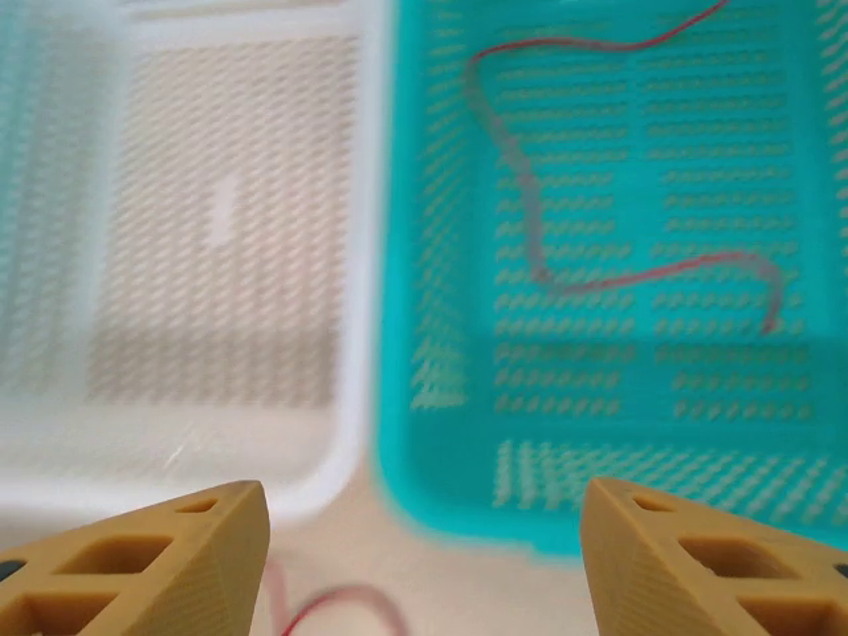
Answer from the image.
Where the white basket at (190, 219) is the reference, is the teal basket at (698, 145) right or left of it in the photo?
right
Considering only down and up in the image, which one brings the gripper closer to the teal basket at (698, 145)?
up
